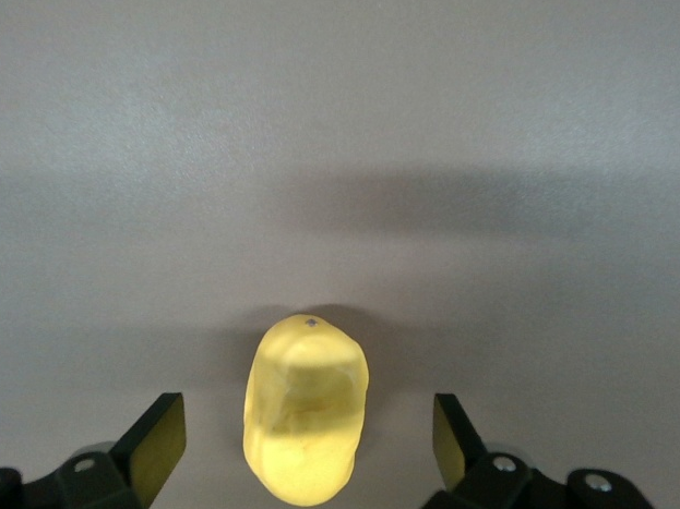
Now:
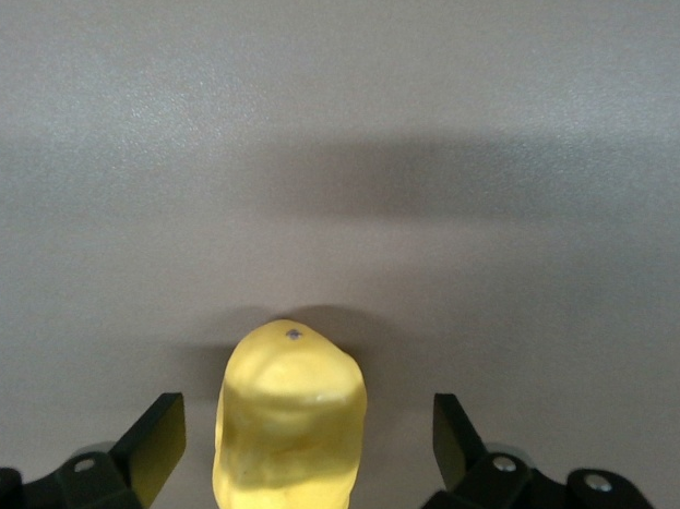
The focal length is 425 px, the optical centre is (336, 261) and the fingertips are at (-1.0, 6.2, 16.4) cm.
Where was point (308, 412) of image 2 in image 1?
[323, 381]
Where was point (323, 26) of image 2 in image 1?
[335, 86]
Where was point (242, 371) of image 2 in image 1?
[272, 349]
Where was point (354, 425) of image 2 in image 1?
[359, 393]
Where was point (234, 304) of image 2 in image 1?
[259, 303]
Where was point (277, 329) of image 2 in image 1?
[298, 319]
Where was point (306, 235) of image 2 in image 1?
[320, 247]
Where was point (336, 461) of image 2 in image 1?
[345, 420]
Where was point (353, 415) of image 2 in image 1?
[358, 385]
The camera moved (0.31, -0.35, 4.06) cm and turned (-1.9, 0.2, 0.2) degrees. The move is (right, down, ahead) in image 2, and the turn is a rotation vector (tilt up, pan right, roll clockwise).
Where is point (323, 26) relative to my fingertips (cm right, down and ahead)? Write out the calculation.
Match in image 1: (335, 86)
Lens distortion: small
With the camera's turn undone = (335, 86) rotated by (1.9, -0.2, -0.2) degrees = (333, 69)
Disparity in y = 69 - 26 = 43 px
Pixels from centre = 69 - 261 = -192 px
Depth = (focal length · move down - pixels from centre · move ahead) / disparity = (425 · (-0.35) - (-192) · 4.06) / 43 = (-148.75 - (-779.52)) / 43 = 630.77 / 43 = 14.7 cm
Right of the camera = (x - centre x) · depth / focal length = (323 - 336) · 14.7 / 425 = -0.4 cm
Down from the camera = (y - centre y) · depth / focal length = (26 - 261) · 14.7 / 425 = -8.1 cm
Offset = (right, down, depth) - fingertips = (-0.4, -8.1, 14.7) - (-1.0, 6.2, 16.4) = (0.6, -14.3, -1.7) cm
Between the fingers? no
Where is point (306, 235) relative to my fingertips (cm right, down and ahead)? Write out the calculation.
Match in image 1: (320, 247)
Lens distortion: small
With the camera's turn undone = (320, 247) rotated by (1.9, -0.2, -0.2) degrees = (318, 233)
Disparity in x = 318 - 306 = 12 px
Pixels from centre = 318 - 336 = -18 px
Depth = (focal length · move right - pixels from centre · move ahead) / disparity = (425 · 0.31 - (-18) · 4.06) / 12 = (131.75 - (-73.08)) / 12 = 204.83 / 12 = 17.1 cm
Right of the camera = (x - centre x) · depth / focal length = (306 - 336) · 17.1 / 425 = -1.2 cm
Down from the camera = (y - centre y) · depth / focal length = (235 - 261) · 17.1 / 425 = -1.0 cm
Offset = (right, down, depth) - fingertips = (-1.2, -1.0, 17.1) - (-1.0, 6.2, 16.4) = (-0.2, -7.2, 0.7) cm
Between the fingers? no
